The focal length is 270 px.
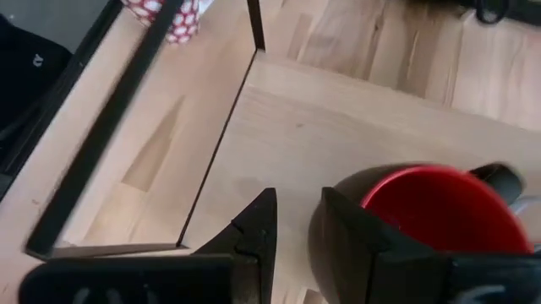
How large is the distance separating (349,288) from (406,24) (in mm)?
368

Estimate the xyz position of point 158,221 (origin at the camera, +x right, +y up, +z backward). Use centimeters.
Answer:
(-11.5, -6.8, -27.2)

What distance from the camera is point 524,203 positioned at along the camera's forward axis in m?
0.241

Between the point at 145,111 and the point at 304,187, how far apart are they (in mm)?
195

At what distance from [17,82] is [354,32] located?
1.297ft

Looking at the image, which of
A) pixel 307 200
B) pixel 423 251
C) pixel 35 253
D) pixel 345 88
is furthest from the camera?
pixel 345 88

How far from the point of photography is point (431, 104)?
0.875 feet

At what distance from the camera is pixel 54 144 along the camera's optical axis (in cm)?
28.9

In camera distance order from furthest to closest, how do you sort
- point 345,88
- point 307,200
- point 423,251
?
point 345,88 → point 307,200 → point 423,251

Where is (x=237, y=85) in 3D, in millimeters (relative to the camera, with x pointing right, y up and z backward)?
(-43, 78, -315)

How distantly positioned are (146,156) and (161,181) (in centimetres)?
3.2

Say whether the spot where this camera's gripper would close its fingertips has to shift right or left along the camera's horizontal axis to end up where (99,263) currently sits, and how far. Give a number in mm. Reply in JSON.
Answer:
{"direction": "left", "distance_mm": 33}

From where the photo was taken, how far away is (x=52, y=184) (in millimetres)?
278

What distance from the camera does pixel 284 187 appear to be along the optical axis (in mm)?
240

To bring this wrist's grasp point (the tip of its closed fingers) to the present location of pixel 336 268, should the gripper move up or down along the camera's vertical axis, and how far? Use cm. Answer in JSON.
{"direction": "down", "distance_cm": 1.7}

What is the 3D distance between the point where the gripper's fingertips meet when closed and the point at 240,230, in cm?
4.4

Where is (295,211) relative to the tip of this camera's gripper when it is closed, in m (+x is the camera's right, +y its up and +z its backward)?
(0.007, -0.031, -0.125)

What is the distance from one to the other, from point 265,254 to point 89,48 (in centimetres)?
36.8

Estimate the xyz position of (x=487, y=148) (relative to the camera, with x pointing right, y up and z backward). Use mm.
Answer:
(199, 5, -255)

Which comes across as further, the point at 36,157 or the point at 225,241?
the point at 36,157

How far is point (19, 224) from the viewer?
10.48 inches

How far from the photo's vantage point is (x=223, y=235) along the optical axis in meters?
0.067

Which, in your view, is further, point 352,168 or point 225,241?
point 352,168

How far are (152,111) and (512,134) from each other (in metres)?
0.366

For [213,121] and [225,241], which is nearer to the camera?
[225,241]

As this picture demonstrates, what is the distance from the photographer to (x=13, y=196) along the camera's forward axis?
0.273 metres

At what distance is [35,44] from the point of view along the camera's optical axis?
320 mm
